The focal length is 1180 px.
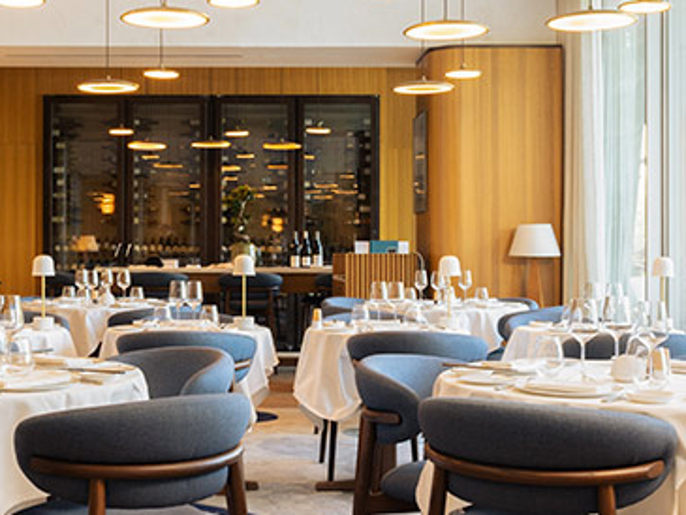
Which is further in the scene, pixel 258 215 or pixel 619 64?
pixel 258 215

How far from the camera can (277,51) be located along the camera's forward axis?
461 inches

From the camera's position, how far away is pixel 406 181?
15541 millimetres

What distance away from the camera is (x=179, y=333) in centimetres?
563

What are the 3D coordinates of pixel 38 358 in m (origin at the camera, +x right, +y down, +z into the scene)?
(-1.11, 0.37, 4.18)

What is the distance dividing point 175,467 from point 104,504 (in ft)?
0.65

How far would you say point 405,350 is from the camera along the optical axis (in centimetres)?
554

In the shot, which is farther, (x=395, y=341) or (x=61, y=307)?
(x=61, y=307)

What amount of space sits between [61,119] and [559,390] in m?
12.6

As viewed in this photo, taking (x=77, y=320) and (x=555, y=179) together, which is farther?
(x=555, y=179)

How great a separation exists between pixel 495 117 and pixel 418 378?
289 inches

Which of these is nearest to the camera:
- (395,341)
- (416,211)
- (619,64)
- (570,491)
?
(570,491)

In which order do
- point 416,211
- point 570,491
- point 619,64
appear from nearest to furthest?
1. point 570,491
2. point 619,64
3. point 416,211

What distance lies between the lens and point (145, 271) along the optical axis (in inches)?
515

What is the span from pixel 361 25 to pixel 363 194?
4.30m

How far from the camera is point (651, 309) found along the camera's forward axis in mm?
4656

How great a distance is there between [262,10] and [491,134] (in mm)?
2480

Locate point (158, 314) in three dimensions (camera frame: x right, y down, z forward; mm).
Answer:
(-1206, 374, 7599)

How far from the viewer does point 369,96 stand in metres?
15.4

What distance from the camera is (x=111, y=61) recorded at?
1250 cm

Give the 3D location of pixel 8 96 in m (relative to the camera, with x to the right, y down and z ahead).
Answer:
(-4.35, -2.09, 14.95)

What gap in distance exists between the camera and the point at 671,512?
10.5 feet

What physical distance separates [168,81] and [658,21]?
25.6 ft
